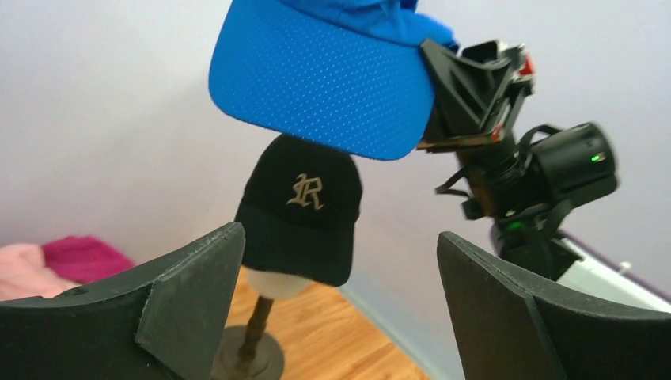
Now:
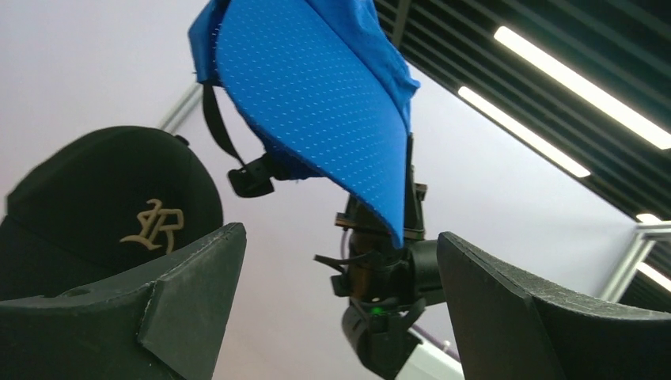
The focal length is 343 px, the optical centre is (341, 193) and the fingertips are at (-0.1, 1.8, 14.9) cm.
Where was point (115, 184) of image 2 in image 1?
[279, 170]
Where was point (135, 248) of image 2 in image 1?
[295, 207]
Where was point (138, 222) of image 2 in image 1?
[293, 190]
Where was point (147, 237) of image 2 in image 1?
[301, 199]
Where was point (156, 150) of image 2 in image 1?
[297, 144]
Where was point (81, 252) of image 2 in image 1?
[270, 211]
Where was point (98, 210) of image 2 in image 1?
[274, 187]
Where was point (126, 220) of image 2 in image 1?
[288, 190]
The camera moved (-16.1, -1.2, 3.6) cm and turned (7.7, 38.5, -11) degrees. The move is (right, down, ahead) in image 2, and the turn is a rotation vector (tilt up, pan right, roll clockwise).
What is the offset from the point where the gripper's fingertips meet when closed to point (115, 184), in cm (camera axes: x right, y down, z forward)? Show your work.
Same point in image 1: (279, 170)
Lens distortion: small
Without the rotation = (279, 170) rotated by (-7.7, -38.5, 11) degrees = (-43, 171)
Parallax in x = -43 − 115 = -158 px
Pixels from centre = -43 − 341 = -384 px
Depth = (focal length × move right − pixels from centre × move ahead) / parallax = (343 × (-16.1) − (-384) × 3.6) / (-158) = (-5522.3 − (-1382.4)) / (-158) = -4139.9 / (-158) = 26.2 cm
Right of the camera ≈ -17.5 cm
Down from the camera ≈ -0.7 cm
From the fingertips = (right, down, depth) − fingertips = (-17.5, -0.7, 26.2) − (-0.1, 1.8, 14.9) = (-17.4, -2.5, 11.3) cm
Would closing now pinch that exact spot? no
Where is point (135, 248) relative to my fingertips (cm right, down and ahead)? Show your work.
Same point in image 1: (295, 207)
Lens distortion: small
Without the rotation = (295, 207) rotated by (-7.7, -38.5, 11) degrees = (-27, 229)
Parallax in x = -27 − 135 = -162 px
Pixels from centre = -27 − 341 = -368 px
Depth = (focal length × move right − pixels from centre × move ahead) / parallax = (343 × (-16.1) − (-368) × 3.6) / (-162) = (-5522.3 − (-1324.8)) / (-162) = -4197.5 / (-162) = 25.9 cm
Right of the camera ≈ -15.7 cm
Down from the camera ≈ 4.2 cm
From the fingertips = (right, down, depth) − fingertips = (-15.7, 4.2, 25.9) − (-0.1, 1.8, 14.9) = (-15.6, 2.4, 11.0) cm
Would closing now pinch that exact spot? no
